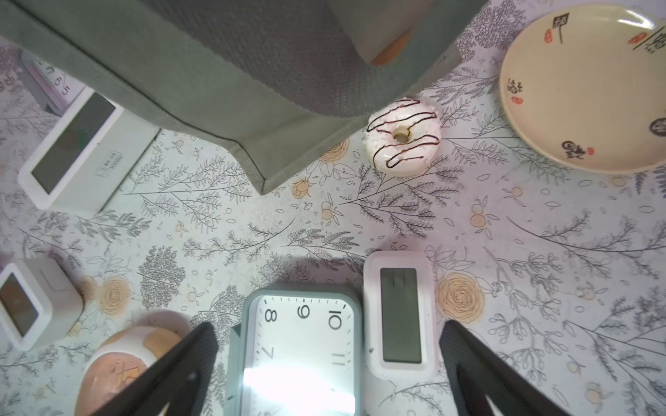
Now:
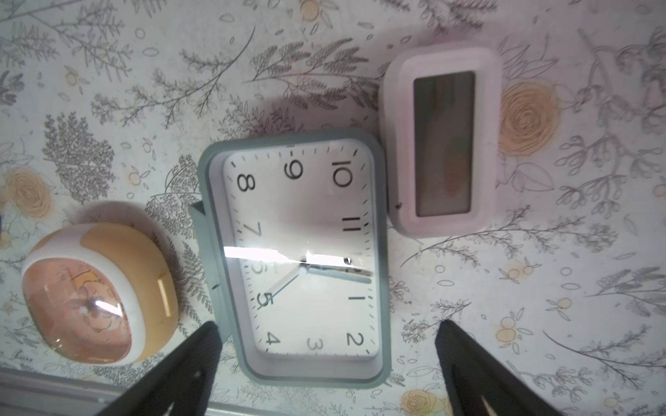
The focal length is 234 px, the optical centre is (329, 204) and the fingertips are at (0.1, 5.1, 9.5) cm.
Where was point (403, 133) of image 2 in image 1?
[374, 299]
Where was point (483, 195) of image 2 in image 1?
[430, 351]
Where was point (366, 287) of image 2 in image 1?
out of view
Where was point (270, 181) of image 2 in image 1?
[287, 317]
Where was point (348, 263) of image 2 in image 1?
[334, 394]
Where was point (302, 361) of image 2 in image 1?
out of view
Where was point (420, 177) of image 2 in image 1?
[385, 331]
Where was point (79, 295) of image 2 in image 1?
[117, 390]
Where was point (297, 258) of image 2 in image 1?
[295, 383]
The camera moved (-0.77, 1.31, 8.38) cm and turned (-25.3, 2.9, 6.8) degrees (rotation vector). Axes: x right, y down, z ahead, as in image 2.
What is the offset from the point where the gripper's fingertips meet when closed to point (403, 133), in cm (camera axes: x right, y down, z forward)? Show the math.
In image 1: (374, 299)
Lens distortion: small, but non-square pixels can throw off triangulation
Estimated depth ≈ 11.8 cm
Right of the camera ≈ 3.8 cm
Down from the camera ≈ -3.3 cm
Offset = (right, down, depth) - fingertips = (3.8, -3.3, 11.8) - (0.1, 5.1, 9.5) = (3.7, -8.4, 2.3) cm
Between the fingers? no
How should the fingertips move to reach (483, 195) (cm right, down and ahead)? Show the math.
In image 1: (430, 351)
Lens distortion: small
Corrected for the turn = (430, 351) rotated by (25.3, -2.9, -6.8) degrees = (412, 221)
Parallax in x = 412 - 483 = -71 px
Pixels from centre = 412 - 329 = 83 px
Depth = (focal length × move right - pixels from centre × move ahead) / parallax = (234 × (-0.77) - 83 × 8.38) / (-71) = (-180.18 - 695.54) / (-71) = -875.72 / (-71) = 12.3 cm
Right of the camera = (x - centre x) × depth / focal length = (483 - 329) × 12.3 / 234 = 8.1 cm
Down from the camera = (y - centre y) × depth / focal length = (195 - 204) × 12.3 / 234 = -0.5 cm
Offset = (right, down, depth) - fingertips = (8.1, -0.5, 12.3) - (0.1, 5.1, 9.5) = (8.0, -5.6, 2.8) cm
Between the fingers? no
